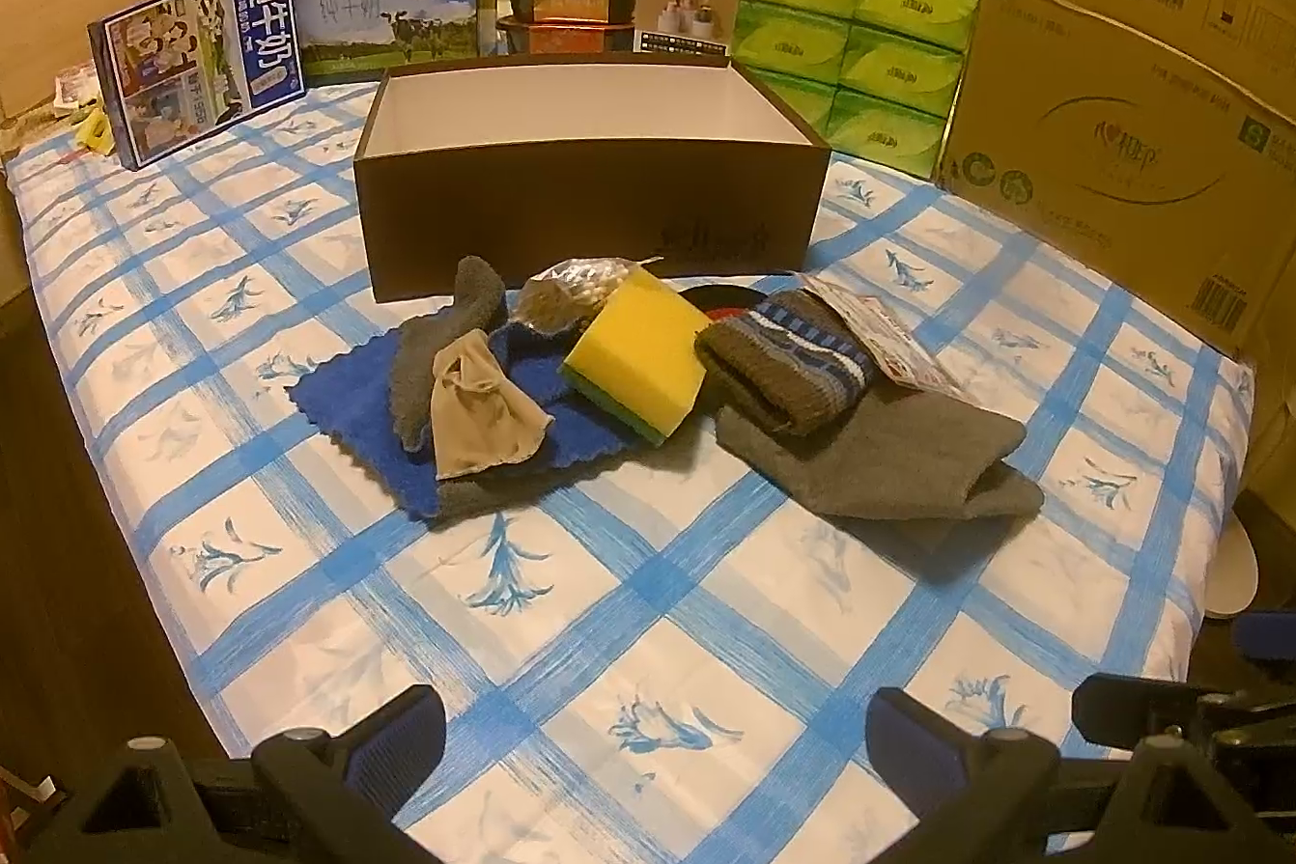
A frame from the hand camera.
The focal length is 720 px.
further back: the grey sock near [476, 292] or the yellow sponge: the grey sock
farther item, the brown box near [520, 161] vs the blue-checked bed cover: the brown box
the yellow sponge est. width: 70 millimeters
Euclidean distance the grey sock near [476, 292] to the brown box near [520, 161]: 94 millimeters
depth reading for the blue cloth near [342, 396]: 424 millimeters
